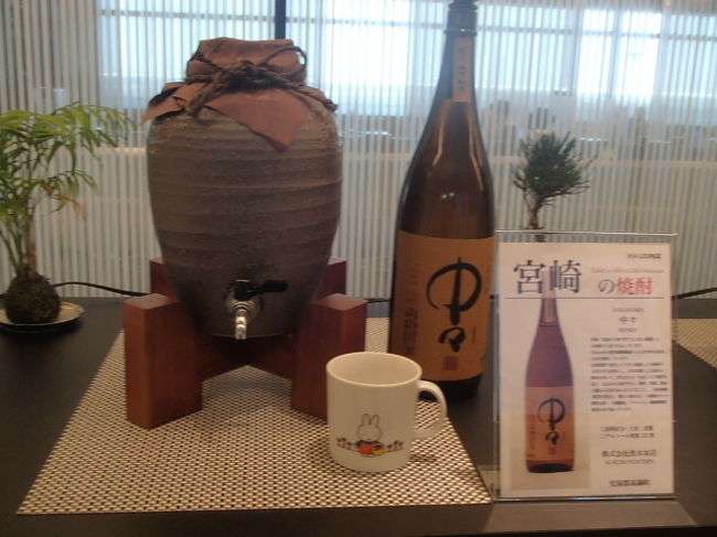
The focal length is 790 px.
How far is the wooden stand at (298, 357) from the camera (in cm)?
83.9
